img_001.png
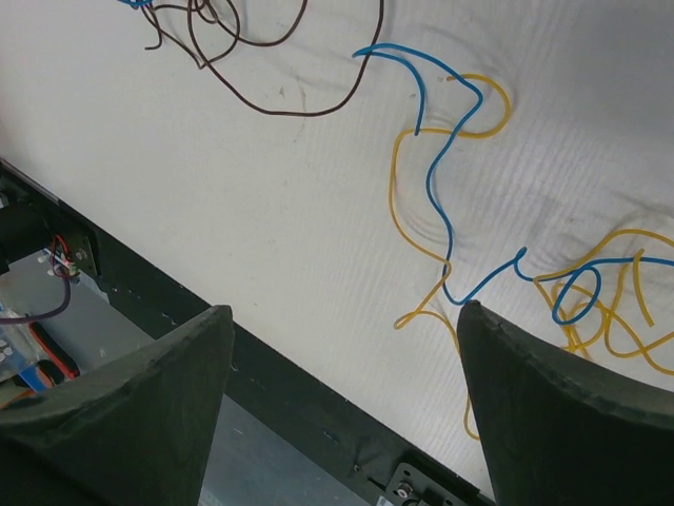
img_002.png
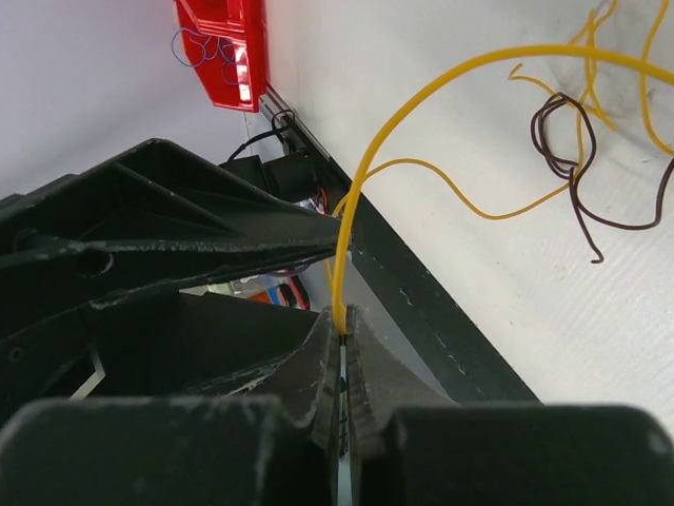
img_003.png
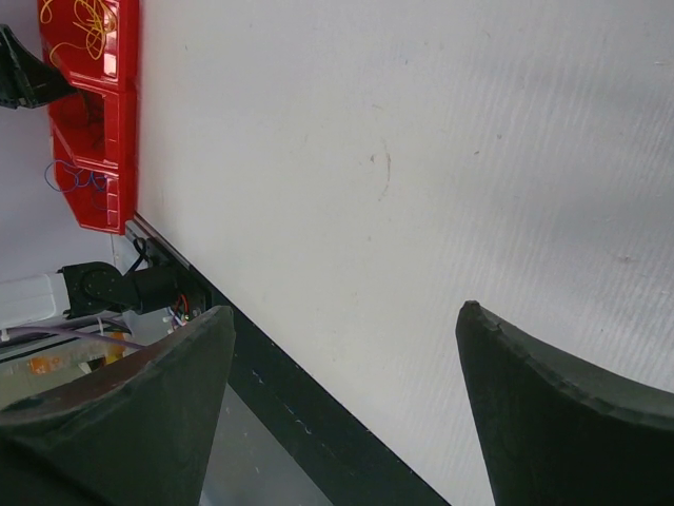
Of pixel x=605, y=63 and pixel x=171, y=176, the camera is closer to pixel x=605, y=63.
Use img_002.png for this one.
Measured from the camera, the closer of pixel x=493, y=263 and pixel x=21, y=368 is pixel x=21, y=368.
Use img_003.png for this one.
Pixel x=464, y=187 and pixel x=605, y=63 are 9.7 centimeters apart.
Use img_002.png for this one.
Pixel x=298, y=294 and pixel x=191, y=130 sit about 38.0 centimeters from each other.
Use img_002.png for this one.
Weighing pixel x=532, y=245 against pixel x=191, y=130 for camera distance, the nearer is pixel x=532, y=245.
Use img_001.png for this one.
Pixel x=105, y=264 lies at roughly 54.1 centimeters from the camera.
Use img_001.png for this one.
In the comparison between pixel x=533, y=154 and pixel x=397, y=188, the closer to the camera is pixel x=533, y=154.
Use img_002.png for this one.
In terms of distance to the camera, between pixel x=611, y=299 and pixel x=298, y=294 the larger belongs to pixel x=298, y=294.
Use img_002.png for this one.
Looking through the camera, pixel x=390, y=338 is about 58.9 centimeters away.
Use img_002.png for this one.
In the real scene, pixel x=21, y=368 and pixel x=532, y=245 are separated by 27.4 centimeters, point to point.
